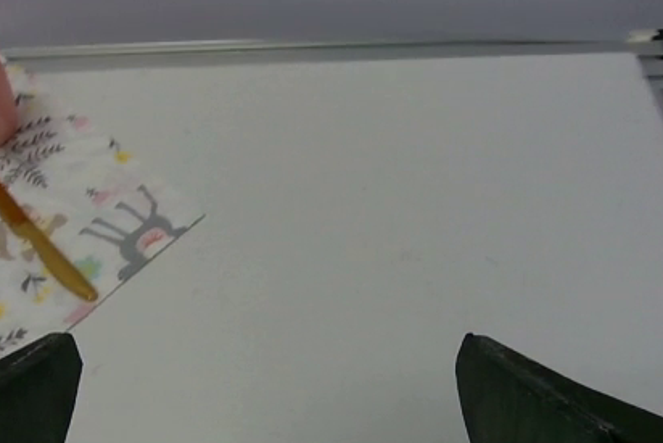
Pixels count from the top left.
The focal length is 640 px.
(1) Given the gripper's current pointing direction, how far ahead of the fingertips is the animal-and-leaf placemat at [105, 211]? No need to be exact.
Solution: 31 cm.
(2) Is the animal-and-leaf placemat at [105, 211] left or right of the gripper, and by how much? No need to be exact.
Solution: 14 cm left.
